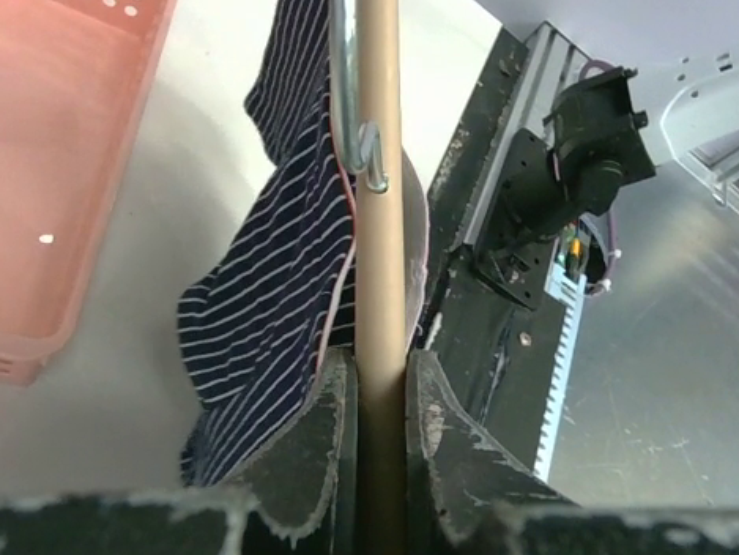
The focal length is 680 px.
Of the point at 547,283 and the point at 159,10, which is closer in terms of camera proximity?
the point at 159,10

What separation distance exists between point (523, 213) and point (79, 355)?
0.37m

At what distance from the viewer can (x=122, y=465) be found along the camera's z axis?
367 mm

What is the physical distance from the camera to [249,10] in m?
0.57

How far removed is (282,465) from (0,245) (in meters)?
0.36

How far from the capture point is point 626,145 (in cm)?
49.2

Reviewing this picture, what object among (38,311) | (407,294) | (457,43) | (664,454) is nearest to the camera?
(407,294)

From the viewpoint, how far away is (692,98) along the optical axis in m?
0.47

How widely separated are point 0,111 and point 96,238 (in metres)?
0.14

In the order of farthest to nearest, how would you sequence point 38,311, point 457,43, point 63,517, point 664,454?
point 457,43
point 664,454
point 38,311
point 63,517

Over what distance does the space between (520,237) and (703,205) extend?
1.137 ft

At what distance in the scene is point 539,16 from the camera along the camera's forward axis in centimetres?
80.5

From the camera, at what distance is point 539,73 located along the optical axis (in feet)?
2.45

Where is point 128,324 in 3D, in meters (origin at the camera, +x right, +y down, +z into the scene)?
(-0.140, 0.027, 0.402)

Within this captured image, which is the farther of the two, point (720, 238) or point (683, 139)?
point (720, 238)

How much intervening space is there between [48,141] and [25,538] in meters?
0.44

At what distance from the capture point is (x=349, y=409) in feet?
0.35

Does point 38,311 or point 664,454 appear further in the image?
point 664,454

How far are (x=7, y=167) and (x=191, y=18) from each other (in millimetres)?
200

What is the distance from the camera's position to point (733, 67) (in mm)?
458

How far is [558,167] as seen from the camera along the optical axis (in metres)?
0.53

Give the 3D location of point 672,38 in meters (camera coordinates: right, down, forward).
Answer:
(0.350, -0.276, 0.770)

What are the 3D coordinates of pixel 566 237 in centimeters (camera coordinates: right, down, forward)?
(18.8, -3.8, 64.1)
